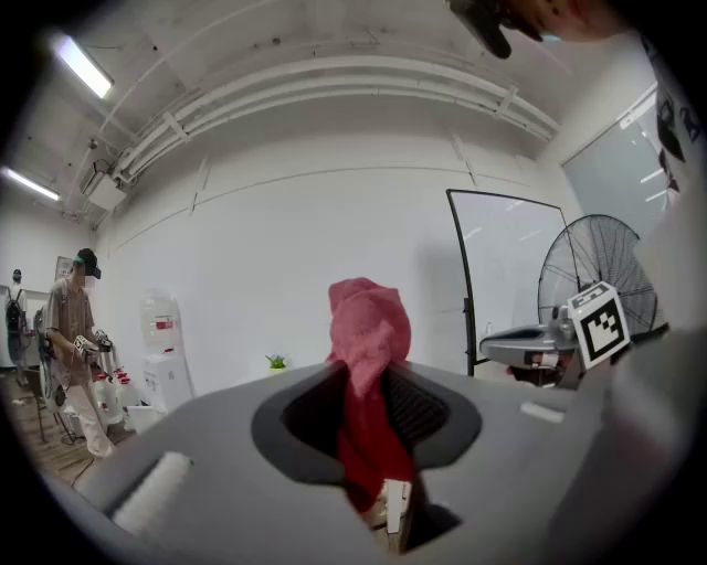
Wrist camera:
From the camera, how far is point column 463, row 257? I need it in cm. Roughly is fine. Reply in plain English. -> The distance between the lens and point column 463, row 257 is 72 centimetres.
Give me the range from the camera to point column 268, row 202. I need it in cm. Roughly is fine. Reply in plain English. -> The range from the camera to point column 268, row 202 is 109 centimetres.
Is the gap between the camera and point column 333, row 202 smaller than 59 centimetres? -> No.
What is the Euclidean distance between point column 268, row 202 and point column 407, row 209? I need it in cm. Roughly is fine. Reply in plain English. -> A string stretched from point column 268, row 202 to point column 407, row 209 would measure 100 centimetres.
What distance separates point column 407, row 209 from the camera? I need it in cm. Roughly is fine. Reply in plain English. -> Along the camera's viewing axis, point column 407, row 209 is 108 centimetres out.
Please report the distance between the lens and point column 301, row 321. I need it in cm. Roughly is fine. Reply in plain English. -> Point column 301, row 321 appears at a camera distance of 97 centimetres.
